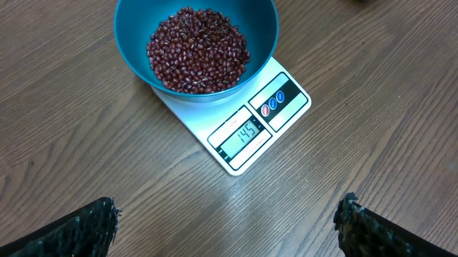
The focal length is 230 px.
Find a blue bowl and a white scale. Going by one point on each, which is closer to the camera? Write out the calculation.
Blue bowl: at (140, 13), depth: about 26.5 cm
White scale: at (237, 124), depth: about 29.7 cm
Depths: 26.5 < 29.7
Closer to the camera: blue bowl
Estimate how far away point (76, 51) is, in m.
0.327
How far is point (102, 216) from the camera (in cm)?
8.7
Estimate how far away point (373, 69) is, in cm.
35.3
